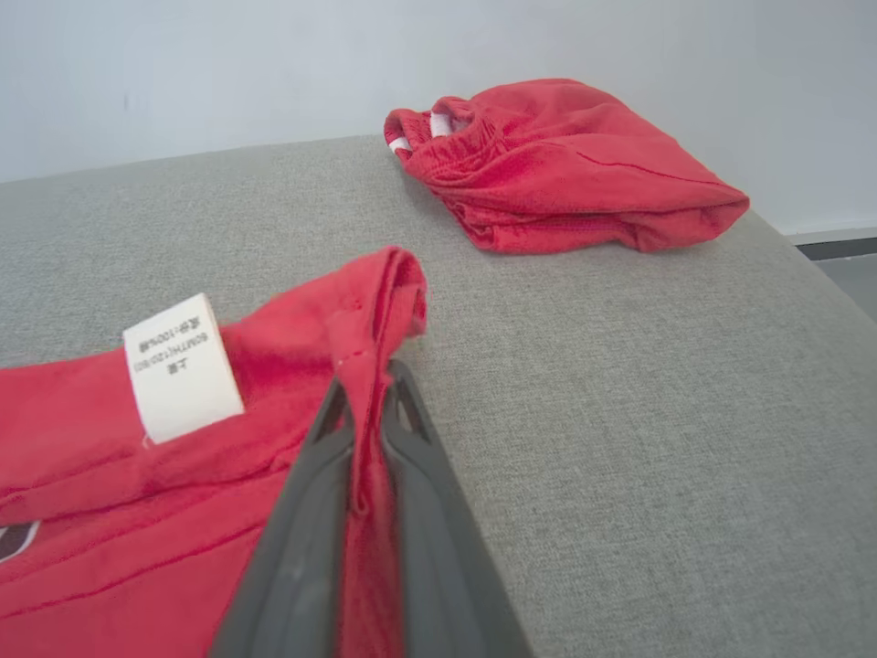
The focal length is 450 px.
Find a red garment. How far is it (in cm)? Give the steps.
Pixel: (559, 176)
Edge pixels: (404, 168), (699, 163)
Size in pixels = √((699 − 404)² + (168 − 163)²) = 295 px
Physical size ≈ 15.3 cm
Distance = focal length × physical size / size in pixels = 450 × 15.3 / 295 = 23.3 cm
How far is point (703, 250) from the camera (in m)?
0.238
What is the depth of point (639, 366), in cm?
18.8
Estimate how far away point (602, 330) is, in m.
0.200
